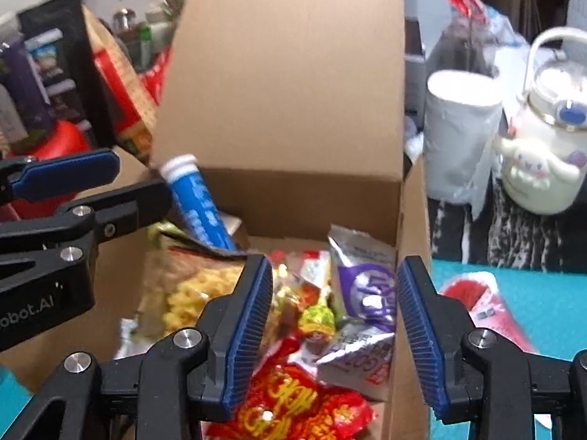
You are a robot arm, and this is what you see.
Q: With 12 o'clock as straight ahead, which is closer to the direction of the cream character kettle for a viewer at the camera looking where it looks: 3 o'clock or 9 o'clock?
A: 3 o'clock
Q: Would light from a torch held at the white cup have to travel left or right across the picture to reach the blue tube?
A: left
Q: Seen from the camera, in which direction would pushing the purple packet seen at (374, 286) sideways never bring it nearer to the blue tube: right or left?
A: right
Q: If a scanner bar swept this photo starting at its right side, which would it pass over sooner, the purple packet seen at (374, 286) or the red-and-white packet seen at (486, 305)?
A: the red-and-white packet
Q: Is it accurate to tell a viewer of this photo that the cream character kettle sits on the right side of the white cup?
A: yes
